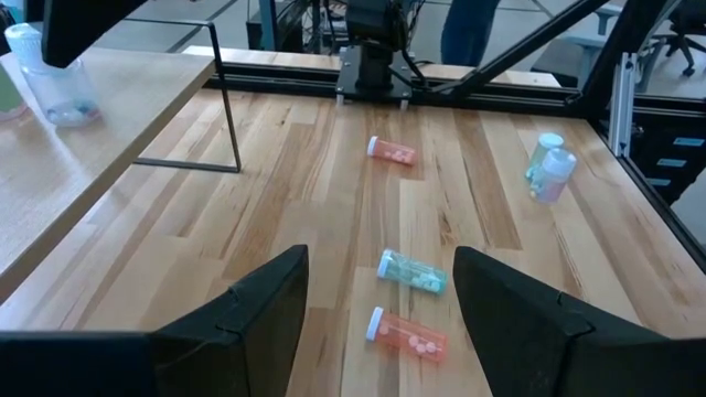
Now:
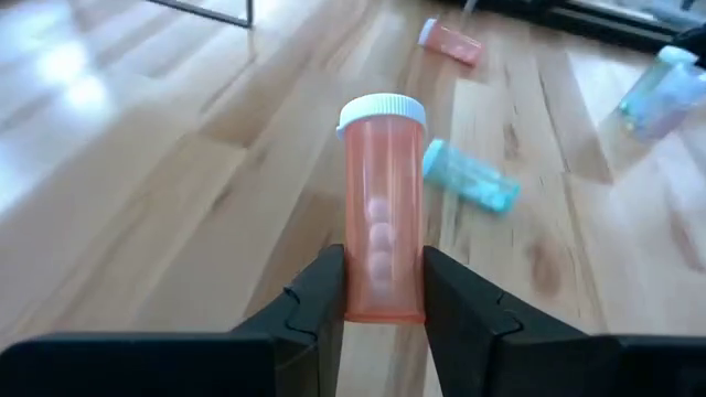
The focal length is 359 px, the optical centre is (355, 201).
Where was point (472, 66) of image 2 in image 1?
[411, 165]
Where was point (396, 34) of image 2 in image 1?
[350, 149]
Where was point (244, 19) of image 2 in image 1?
[234, 166]
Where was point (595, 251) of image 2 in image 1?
hidden
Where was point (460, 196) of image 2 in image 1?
[410, 286]
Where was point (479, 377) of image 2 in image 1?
on the gripper
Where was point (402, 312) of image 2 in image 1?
moved
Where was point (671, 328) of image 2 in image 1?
hidden
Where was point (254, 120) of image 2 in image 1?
[258, 256]
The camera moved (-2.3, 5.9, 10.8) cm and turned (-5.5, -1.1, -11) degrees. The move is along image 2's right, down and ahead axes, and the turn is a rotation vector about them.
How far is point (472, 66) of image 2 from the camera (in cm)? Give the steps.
In image 1: (411, 165)
Lens distortion: small
Without the rotation = (411, 165) rotated by (5.5, 1.1, 11) degrees = (428, 142)
Shift in y = 142 - 66 = 76 px
Pixels from centre = 142 - 201 = -59 px
Depth = (focal length * move down - pixels from centre * move ahead) / shift = (359 * 5.9 - (-59) * 10.8) / 76 = (2118.1 - (-637.2)) / 76 = 2755.3 / 76 = 36.3 cm
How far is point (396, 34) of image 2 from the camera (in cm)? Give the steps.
In image 1: (350, 149)
Lens distortion: small
Without the rotation = (350, 149) rotated by (5.5, 1.1, 11) degrees = (370, 114)
Shift in y = 114 - 34 = 80 px
Pixels from centre = 114 - 201 = -87 px
Depth = (focal length * move down - pixels from centre * move ahead) / shift = (359 * 5.9 - (-87) * 10.8) / 80 = (2118.1 - (-939.6)) / 80 = 3057.7 / 80 = 38.2 cm
